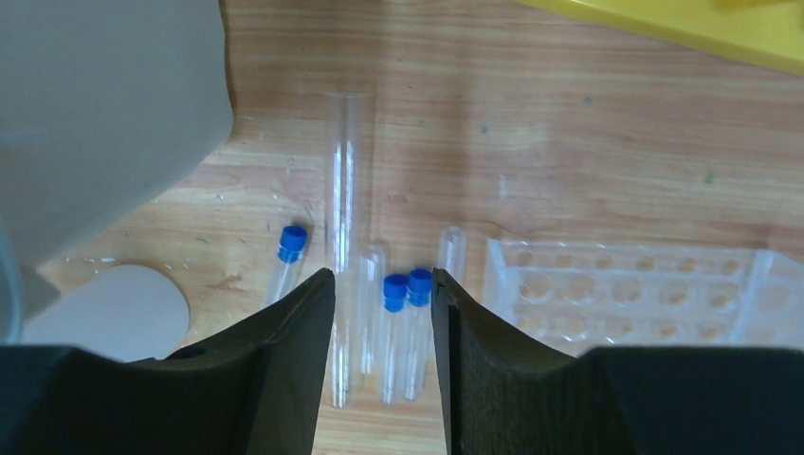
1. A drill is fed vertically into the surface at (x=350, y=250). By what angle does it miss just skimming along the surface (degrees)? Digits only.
90
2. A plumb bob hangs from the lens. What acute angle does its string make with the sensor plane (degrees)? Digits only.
67
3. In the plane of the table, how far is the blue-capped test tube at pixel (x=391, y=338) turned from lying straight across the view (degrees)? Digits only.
88
